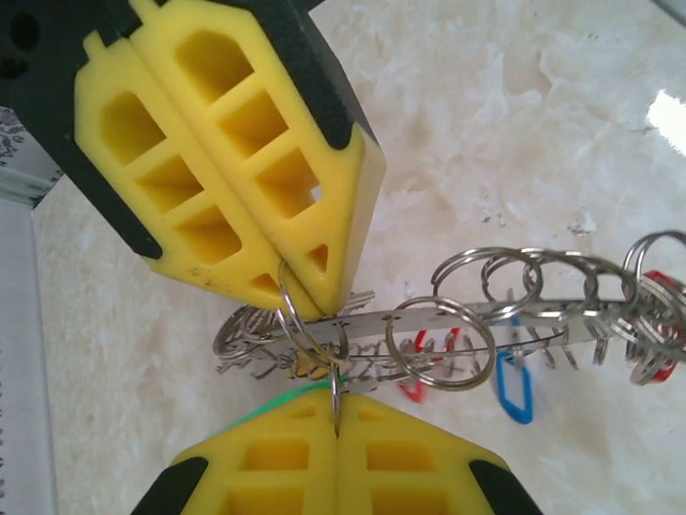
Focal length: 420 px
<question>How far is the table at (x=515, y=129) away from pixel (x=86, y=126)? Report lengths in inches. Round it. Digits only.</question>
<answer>11</answer>
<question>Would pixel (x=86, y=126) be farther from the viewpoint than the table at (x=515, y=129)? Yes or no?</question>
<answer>no</answer>
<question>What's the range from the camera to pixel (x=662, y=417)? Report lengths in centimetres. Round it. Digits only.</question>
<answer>21</answer>
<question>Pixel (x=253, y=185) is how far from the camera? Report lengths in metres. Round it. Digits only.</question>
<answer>0.08</answer>
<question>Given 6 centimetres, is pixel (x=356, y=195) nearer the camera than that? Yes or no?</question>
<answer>no</answer>
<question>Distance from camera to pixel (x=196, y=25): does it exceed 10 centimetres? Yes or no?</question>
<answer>no</answer>
